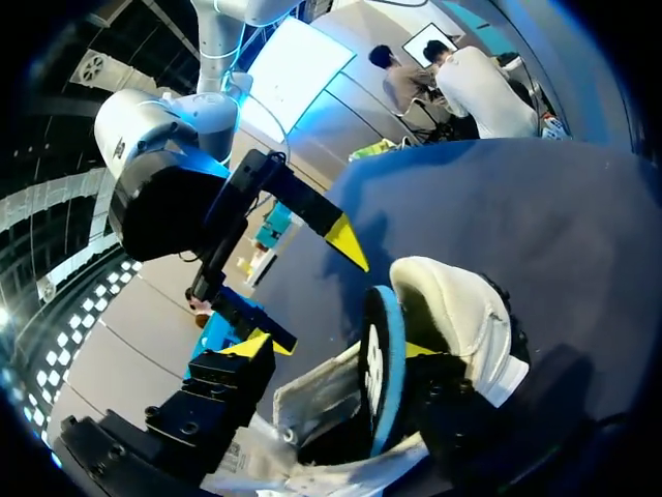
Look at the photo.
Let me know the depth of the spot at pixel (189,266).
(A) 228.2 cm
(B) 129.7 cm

(A) 228.2 cm

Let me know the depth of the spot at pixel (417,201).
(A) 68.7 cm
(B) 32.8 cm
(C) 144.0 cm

(B) 32.8 cm

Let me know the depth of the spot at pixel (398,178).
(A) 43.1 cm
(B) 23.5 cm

(A) 43.1 cm

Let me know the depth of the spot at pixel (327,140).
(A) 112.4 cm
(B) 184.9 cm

(B) 184.9 cm

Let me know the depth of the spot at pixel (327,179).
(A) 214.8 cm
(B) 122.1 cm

(A) 214.8 cm

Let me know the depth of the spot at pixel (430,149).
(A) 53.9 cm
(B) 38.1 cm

(B) 38.1 cm

